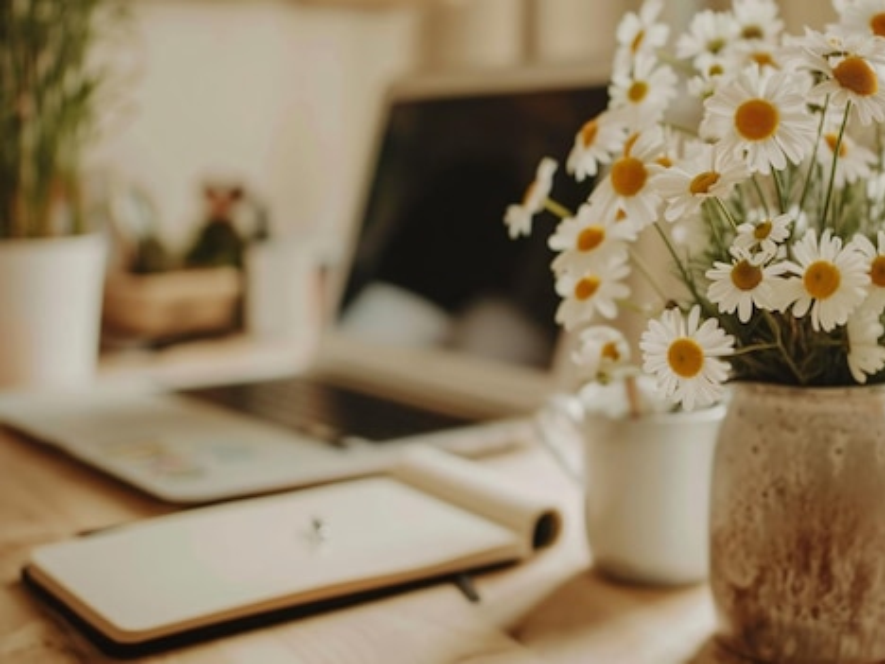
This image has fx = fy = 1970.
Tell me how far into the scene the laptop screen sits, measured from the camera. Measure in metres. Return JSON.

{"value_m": 1.56}

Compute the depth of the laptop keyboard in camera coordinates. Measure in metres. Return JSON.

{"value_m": 1.48}

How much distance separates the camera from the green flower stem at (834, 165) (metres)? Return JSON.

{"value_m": 0.93}

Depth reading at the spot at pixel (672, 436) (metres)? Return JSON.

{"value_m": 1.08}

